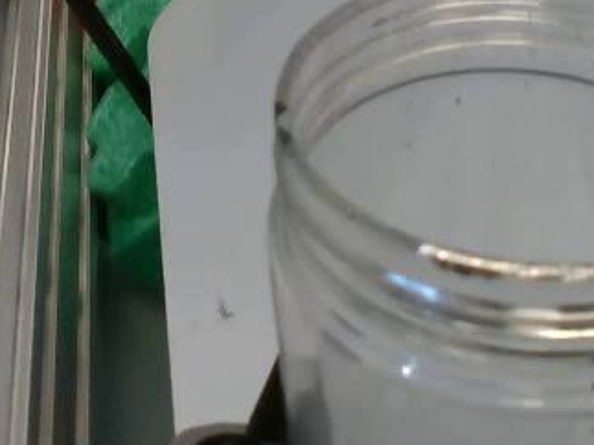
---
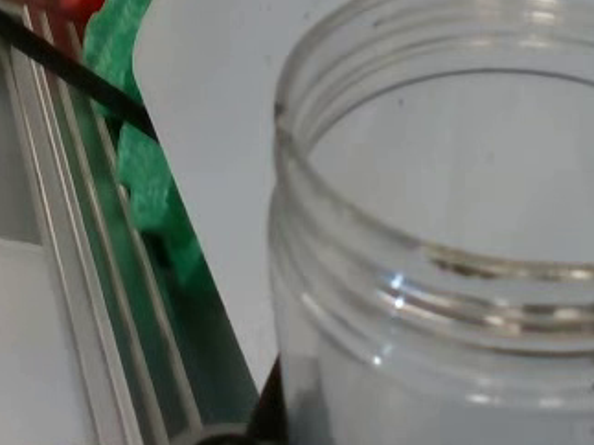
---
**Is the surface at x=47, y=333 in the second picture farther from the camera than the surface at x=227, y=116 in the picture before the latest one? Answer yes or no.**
Yes

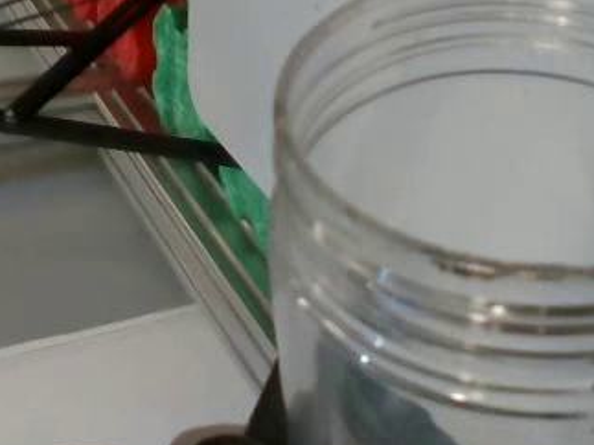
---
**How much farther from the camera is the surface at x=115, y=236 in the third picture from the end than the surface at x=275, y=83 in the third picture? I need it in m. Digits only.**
0.162

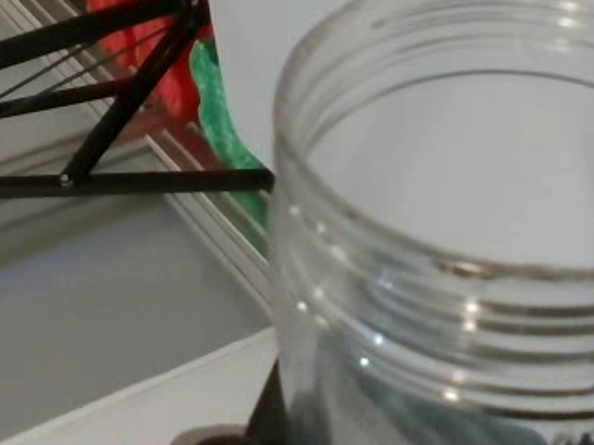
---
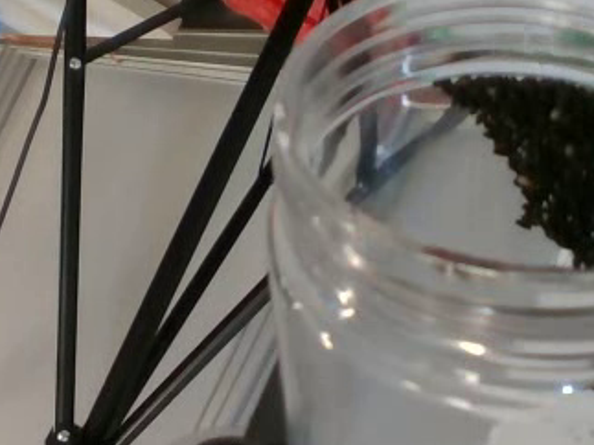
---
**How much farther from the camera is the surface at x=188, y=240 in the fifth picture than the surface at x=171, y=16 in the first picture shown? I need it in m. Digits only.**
0.125

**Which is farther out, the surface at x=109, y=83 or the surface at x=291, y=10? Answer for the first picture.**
surface at x=109, y=83

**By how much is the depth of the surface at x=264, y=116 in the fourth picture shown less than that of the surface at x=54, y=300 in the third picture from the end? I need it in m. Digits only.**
0.163

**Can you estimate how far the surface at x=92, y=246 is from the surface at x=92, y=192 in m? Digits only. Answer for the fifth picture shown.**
0.130

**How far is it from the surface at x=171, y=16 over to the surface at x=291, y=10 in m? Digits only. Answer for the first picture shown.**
0.121

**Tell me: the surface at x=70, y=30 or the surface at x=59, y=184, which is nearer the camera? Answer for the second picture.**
surface at x=59, y=184

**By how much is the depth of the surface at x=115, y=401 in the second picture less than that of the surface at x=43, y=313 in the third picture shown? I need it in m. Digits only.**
0.177

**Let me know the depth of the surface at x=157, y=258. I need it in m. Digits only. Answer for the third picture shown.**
0.932

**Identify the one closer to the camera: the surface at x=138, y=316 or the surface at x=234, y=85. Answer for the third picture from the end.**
surface at x=234, y=85

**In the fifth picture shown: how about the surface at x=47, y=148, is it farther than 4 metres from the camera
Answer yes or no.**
No

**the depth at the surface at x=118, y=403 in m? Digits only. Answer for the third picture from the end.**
0.781

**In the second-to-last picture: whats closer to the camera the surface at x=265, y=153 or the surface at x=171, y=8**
surface at x=265, y=153

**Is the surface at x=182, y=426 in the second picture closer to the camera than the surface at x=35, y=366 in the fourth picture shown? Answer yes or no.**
Yes

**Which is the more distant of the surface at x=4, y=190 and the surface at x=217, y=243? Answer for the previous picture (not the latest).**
surface at x=217, y=243

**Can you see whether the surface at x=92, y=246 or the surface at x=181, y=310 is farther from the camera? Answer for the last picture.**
surface at x=92, y=246

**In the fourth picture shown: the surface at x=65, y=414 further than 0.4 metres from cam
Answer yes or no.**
Yes

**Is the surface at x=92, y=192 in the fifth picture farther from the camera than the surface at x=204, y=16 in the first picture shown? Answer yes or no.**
Yes

